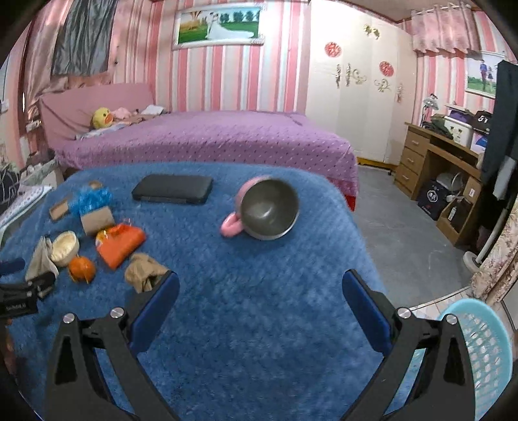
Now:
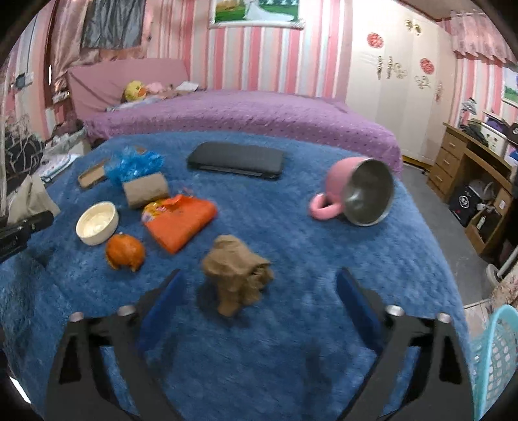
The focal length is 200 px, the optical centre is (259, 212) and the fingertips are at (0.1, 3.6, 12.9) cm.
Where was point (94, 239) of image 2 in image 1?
[62, 261]
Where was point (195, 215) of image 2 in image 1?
[129, 240]
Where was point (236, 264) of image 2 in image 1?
[139, 273]
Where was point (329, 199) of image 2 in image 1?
[238, 217]
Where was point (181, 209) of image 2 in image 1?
[120, 235]
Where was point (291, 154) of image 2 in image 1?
[219, 179]
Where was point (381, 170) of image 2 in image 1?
[282, 187]
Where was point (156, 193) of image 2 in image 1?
[105, 223]
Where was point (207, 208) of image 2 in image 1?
[137, 233]
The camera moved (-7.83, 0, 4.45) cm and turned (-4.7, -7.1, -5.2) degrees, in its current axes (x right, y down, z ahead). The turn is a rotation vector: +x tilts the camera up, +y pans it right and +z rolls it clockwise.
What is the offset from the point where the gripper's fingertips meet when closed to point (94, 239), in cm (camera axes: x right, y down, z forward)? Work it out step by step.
Same point in image 1: (62, 261)
Lens distortion: too large to triangulate
Depth ≈ 16.1 cm
Right of the camera ≈ -18.1 cm
Down from the camera ≈ 2.9 cm
From the fingertips = (right, down, depth) - fingertips = (-18.1, 2.9, 16.1) - (0.1, 3.6, 12.9) = (-18.2, -0.7, 3.2) cm
Between the fingers? no
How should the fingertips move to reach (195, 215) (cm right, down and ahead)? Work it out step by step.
Same point in image 1: (129, 240)
Lens distortion: too large to triangulate
Depth ≈ 19.4 cm
Right of the camera ≈ -6.5 cm
Down from the camera ≈ 0.3 cm
From the fingertips = (right, down, depth) - fingertips = (-6.5, 0.3, 19.4) - (0.1, 3.6, 12.9) = (-6.6, -3.3, 6.5) cm
Between the fingers? no
